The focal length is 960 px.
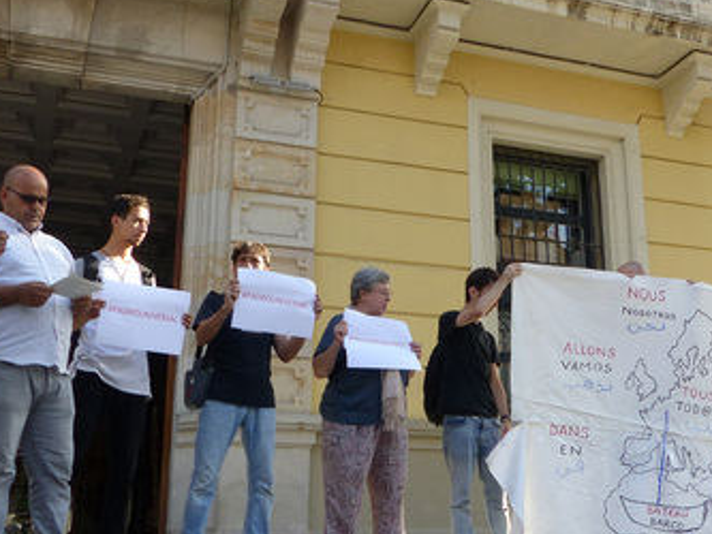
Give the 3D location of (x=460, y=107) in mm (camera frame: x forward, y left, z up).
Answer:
(9030, -991, 1504)

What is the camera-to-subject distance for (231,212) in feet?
26.0

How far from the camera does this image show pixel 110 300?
4767 mm

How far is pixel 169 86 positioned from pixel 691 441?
5.32 meters

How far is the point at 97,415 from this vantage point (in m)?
4.92

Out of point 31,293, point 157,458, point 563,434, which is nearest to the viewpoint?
point 31,293

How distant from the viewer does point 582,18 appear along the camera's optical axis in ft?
28.8

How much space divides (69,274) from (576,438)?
2694mm

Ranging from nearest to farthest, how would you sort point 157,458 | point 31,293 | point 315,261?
point 31,293 < point 315,261 < point 157,458

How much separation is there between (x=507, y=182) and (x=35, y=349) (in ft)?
19.5

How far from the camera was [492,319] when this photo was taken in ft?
27.9

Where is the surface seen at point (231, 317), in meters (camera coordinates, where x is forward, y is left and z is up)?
(5.06, 0.64, -0.26)

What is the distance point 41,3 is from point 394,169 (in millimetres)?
3224

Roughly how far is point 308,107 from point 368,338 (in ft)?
11.7

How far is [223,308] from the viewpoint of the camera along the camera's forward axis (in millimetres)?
5021

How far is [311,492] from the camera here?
7548 millimetres

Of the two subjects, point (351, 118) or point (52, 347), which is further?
point (351, 118)

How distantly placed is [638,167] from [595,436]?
4.91m

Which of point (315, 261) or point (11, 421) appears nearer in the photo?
point (11, 421)

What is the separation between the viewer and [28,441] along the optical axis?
4.53m

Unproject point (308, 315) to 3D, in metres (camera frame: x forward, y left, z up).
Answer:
(5.15, 0.25, -0.26)

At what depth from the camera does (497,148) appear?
9435mm
